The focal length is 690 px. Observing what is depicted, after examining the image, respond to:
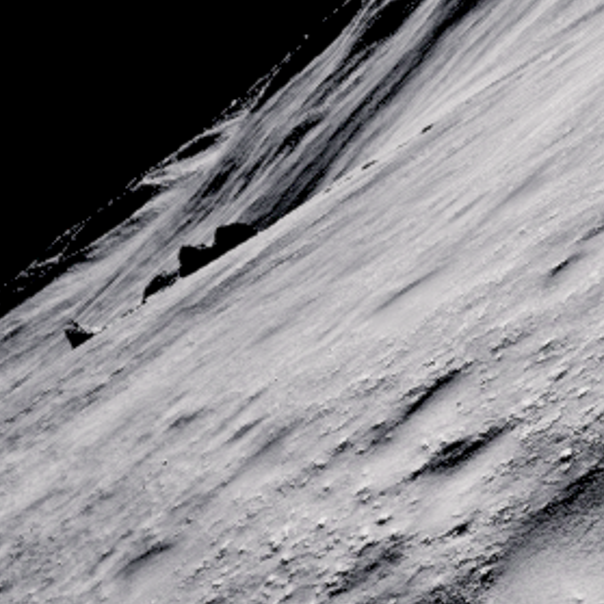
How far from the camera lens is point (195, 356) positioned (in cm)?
1548

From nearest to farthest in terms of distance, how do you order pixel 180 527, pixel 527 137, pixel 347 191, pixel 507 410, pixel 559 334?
pixel 507 410, pixel 559 334, pixel 180 527, pixel 527 137, pixel 347 191

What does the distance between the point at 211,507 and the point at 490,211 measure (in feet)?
15.6

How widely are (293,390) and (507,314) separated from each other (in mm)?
3050

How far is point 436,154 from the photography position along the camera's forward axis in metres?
16.9

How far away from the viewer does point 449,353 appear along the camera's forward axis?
5.73m

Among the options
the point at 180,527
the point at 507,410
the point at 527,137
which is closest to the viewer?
the point at 507,410

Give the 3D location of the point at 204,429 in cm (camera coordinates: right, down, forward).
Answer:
(-141, 183, 955)

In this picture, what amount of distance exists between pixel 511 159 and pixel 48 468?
12709 millimetres

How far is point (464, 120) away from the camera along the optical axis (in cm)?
1909

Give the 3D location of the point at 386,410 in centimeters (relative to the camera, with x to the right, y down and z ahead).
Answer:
(64, 90, 563)

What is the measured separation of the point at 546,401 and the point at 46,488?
13.1 metres

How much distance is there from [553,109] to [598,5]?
5983 centimetres

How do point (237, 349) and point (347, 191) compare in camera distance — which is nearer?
point (237, 349)

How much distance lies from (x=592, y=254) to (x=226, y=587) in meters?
3.61

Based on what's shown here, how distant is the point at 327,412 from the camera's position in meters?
6.55

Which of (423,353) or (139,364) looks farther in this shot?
(139,364)

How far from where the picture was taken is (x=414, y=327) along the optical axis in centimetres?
686

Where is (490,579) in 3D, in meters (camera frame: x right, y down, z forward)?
(0.83, 1.26, 3.10)

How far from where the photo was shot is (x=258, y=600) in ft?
14.4

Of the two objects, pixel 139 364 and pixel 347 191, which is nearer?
pixel 139 364

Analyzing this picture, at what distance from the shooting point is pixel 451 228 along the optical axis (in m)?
9.35

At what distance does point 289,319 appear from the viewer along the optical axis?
39.5 feet
